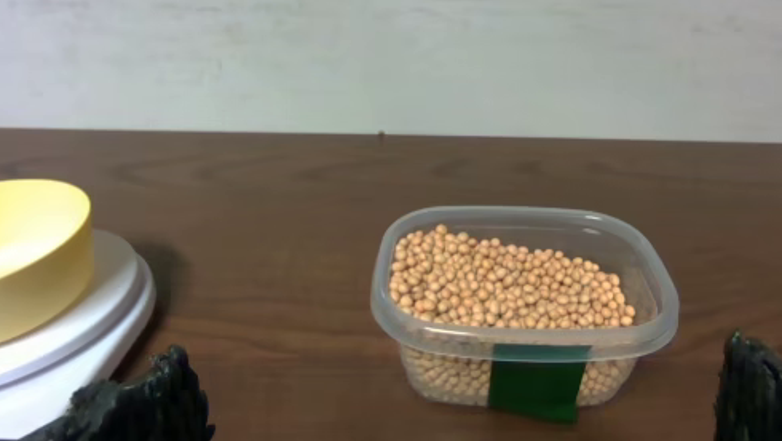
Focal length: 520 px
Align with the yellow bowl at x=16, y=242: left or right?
Left

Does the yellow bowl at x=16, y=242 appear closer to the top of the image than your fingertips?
Yes

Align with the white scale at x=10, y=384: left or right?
Left

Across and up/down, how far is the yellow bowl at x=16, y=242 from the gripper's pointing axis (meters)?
Left: 0.276 m, then down: 0.081 m

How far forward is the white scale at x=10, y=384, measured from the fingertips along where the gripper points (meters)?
0.132 m

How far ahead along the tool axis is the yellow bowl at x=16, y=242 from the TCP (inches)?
8.5 in

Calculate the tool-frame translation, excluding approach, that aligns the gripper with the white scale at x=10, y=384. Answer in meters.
Left: 0.227 m, then down: 0.120 m

